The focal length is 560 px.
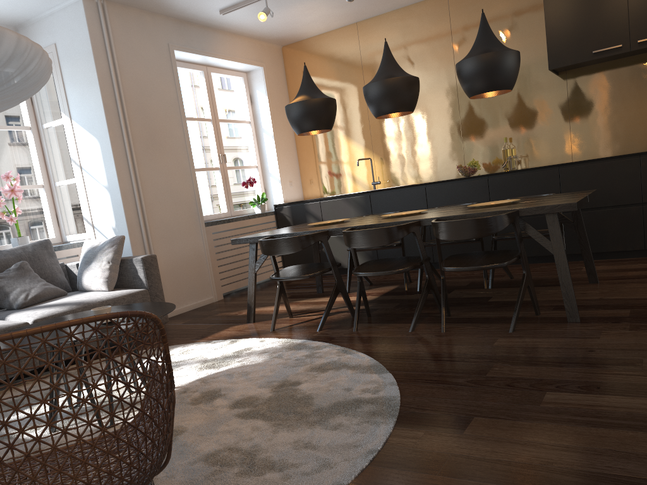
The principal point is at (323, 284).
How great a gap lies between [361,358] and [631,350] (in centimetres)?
132

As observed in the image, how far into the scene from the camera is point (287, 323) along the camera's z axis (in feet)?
14.0

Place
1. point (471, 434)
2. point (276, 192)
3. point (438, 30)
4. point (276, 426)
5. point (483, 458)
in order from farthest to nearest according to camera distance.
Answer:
point (276, 192), point (438, 30), point (276, 426), point (471, 434), point (483, 458)

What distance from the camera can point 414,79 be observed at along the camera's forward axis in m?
3.92

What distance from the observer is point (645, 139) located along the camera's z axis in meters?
5.18

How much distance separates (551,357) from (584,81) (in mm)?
3787

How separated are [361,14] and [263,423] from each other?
521 centimetres

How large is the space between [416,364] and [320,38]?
508 centimetres

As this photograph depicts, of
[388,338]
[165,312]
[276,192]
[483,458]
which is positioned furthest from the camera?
[276,192]

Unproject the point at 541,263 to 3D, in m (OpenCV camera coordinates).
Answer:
(2.04, -0.19, 5.21)

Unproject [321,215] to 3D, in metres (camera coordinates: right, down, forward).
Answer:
(-0.02, -0.79, 6.33)

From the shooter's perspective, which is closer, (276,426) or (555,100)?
(276,426)

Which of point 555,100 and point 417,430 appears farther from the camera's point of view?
point 555,100

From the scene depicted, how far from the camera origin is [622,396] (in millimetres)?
2128

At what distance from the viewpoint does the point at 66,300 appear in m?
4.01

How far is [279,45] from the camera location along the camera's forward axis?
6.86 meters

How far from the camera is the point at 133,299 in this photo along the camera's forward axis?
417 cm

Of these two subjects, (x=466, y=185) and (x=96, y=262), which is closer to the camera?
(x=96, y=262)

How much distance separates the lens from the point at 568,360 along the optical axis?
102 inches

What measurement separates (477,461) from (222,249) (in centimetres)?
444

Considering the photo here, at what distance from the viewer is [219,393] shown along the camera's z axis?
281 centimetres

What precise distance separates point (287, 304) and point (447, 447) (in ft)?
8.38

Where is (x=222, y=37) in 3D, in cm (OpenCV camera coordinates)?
(-108, -266, 601)
